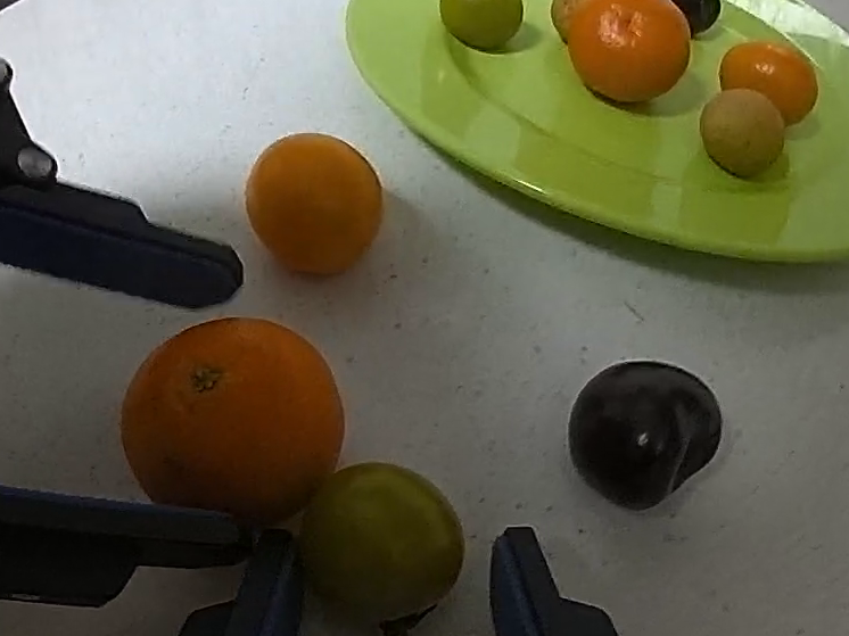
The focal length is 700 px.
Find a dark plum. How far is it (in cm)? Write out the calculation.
Position in the image: (642, 421)
Edge pixels: (582, 477), (699, 380)
Size in pixels = sqrt((699 - 582)^2 + (477 - 380)^2) = 152 px
Actual size: about 2.9 cm
Distance from the camera = focal length * actual size / size in pixels = 700 * 2.9 / 152 = 13.4 cm
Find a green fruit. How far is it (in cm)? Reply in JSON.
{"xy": [484, 10], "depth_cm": 21.5}
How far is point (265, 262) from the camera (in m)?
0.175
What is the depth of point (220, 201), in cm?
18.9
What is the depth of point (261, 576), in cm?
10.1
